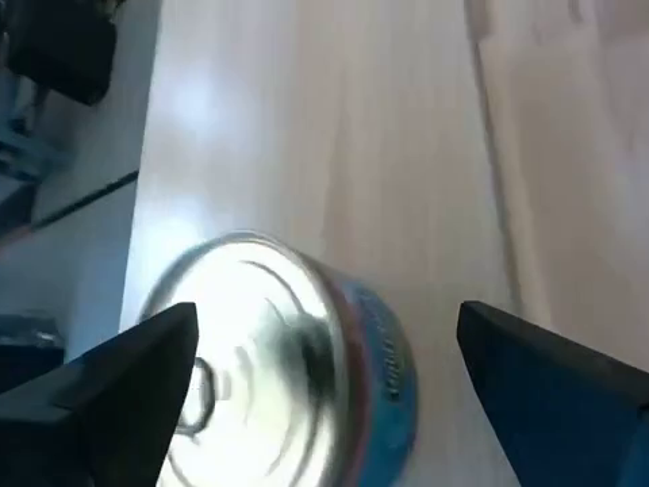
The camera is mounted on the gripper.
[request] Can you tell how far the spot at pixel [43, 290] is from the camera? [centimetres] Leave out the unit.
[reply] 282.3
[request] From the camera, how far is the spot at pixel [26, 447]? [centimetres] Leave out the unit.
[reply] 4.5
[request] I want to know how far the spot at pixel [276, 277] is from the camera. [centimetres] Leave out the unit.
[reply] 10.7
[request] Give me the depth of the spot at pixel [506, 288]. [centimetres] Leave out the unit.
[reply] 11.7
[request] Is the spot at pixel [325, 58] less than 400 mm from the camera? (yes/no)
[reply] yes
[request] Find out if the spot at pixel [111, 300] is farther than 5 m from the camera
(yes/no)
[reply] no
